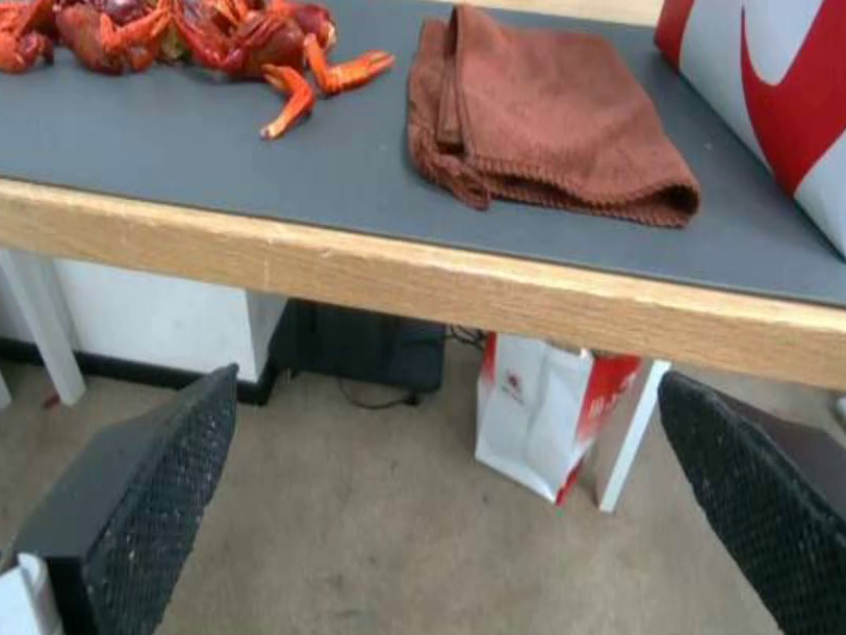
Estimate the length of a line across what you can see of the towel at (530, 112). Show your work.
True span ~ 14.4 cm
Edge pixels: (408, 101), (662, 125)
Apparent span = sqrt((662 - 408)**2 + (125 - 101)**2) = 255 px
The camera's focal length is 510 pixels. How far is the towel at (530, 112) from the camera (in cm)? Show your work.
Depth = focal length * true span / apparent span = 510 * 14.4 / 255 = 28.8 cm
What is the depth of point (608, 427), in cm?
105.6
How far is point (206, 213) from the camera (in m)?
0.220
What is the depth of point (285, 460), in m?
1.081
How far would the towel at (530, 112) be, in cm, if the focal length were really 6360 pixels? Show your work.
Depth = focal length * true span / apparent span = 6360 * 14.4 / 255 = 359.2 cm
